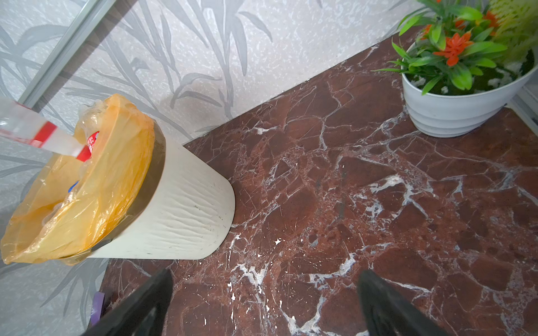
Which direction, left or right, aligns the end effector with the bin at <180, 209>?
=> left
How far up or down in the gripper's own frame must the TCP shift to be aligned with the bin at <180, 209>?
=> 0.127 m down
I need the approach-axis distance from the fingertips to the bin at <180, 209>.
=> 0.214 m
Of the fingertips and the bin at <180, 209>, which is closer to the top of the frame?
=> the bin at <180, 209>
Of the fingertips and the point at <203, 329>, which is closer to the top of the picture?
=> the fingertips
